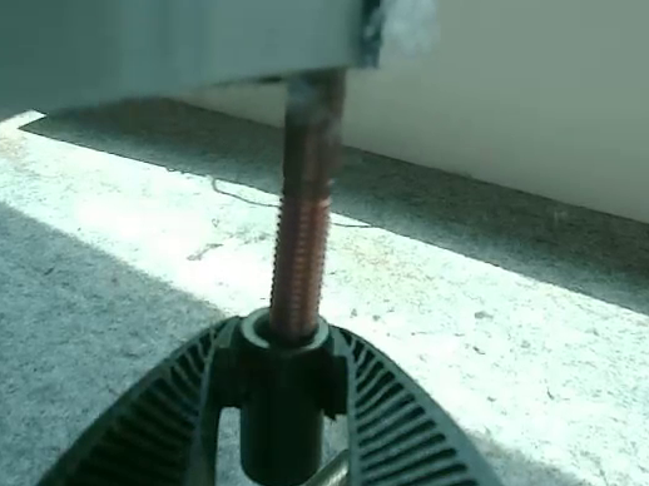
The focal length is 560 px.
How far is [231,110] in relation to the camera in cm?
61.2

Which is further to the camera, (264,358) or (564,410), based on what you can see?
(564,410)

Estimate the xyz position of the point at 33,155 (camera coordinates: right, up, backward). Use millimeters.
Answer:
(-268, 80, -515)

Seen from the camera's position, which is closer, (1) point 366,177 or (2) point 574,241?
(2) point 574,241

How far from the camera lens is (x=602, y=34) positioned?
39.1cm

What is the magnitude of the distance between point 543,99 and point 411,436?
0.399 metres

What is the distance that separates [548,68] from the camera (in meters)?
0.421

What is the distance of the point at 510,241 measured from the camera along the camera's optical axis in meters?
0.406

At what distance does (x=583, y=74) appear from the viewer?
41.0cm

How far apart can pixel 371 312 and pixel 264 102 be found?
0.322 meters

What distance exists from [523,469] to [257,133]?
41.1 centimetres

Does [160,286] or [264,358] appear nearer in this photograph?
[264,358]

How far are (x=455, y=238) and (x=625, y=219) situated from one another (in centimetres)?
13.8

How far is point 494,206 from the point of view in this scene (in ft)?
1.474

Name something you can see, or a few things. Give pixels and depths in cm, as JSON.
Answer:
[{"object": "dark sleeve", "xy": [281, 422], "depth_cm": 11.8}]

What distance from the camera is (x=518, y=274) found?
37.3 cm

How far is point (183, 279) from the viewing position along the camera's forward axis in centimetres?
35.9

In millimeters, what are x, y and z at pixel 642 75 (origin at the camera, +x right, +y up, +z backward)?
(218, 115, -390)
